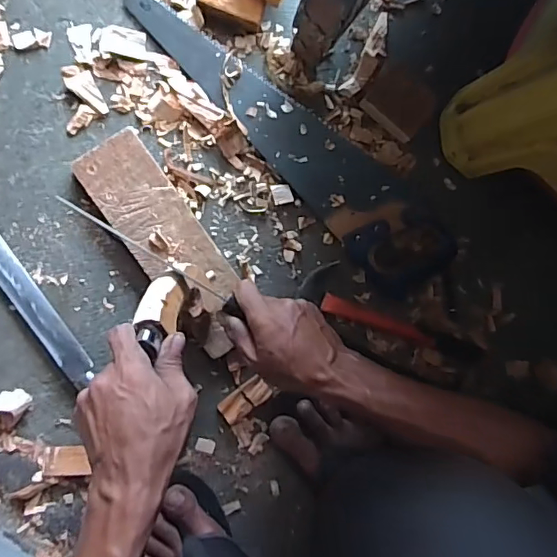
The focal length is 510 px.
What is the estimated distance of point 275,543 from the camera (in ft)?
2.12

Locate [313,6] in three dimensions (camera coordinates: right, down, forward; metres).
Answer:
(0.036, -0.275, 0.494)

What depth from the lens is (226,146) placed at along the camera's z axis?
1.960 ft

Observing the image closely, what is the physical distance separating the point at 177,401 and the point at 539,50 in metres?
0.48

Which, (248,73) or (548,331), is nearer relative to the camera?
(248,73)

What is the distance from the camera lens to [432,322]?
2.151 ft

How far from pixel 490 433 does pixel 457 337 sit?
23.7 centimetres

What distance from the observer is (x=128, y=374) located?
0.41 m

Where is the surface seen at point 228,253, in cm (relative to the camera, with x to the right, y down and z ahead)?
(-6.1, -3.1, 61.6)

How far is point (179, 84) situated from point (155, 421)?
38.4cm

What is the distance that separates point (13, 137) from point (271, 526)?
0.56 meters

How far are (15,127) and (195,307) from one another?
29.6 centimetres

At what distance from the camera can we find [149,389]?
0.41 metres

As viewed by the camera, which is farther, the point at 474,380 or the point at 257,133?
the point at 474,380

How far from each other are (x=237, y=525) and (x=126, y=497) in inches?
11.56

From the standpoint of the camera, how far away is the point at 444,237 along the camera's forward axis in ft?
2.07

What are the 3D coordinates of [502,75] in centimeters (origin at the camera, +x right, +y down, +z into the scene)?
(24.5, -22.2, 53.8)

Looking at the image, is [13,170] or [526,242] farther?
[526,242]

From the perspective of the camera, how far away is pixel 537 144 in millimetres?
504

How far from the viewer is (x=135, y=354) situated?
420 millimetres

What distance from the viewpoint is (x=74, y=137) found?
1.916 ft
